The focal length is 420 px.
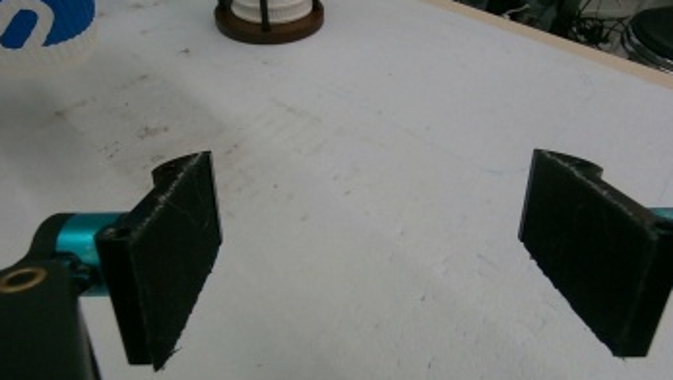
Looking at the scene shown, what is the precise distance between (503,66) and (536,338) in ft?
0.832

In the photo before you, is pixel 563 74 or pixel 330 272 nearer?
pixel 330 272

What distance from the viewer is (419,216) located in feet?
0.807

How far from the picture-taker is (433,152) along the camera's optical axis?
0.286 metres

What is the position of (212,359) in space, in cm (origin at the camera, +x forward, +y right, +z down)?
(18.4, -5.5, 7.5)

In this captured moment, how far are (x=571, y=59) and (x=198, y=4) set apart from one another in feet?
1.222

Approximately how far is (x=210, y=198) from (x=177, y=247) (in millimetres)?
22

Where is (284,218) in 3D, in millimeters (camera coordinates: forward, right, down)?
(243, -30, 16)

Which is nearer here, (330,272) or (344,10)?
(330,272)

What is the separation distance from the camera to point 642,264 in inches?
2.78

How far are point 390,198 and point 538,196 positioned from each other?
0.506 feet

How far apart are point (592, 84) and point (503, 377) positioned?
280mm

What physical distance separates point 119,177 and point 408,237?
0.181 metres

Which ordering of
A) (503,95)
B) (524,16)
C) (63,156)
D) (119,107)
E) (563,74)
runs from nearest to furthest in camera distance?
(63,156) → (119,107) → (503,95) → (563,74) → (524,16)

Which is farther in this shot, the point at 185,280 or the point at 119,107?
the point at 119,107

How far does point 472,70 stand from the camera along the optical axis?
364mm

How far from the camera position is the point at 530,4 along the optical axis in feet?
5.185

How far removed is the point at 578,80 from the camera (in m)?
0.356

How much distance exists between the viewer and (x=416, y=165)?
0.277 m

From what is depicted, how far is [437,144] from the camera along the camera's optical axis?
292mm

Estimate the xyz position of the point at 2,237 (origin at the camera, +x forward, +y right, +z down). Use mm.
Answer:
(229, -183, 26)

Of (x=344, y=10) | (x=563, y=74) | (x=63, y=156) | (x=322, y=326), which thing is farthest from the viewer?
(x=344, y=10)

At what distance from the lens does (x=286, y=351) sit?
18.8cm
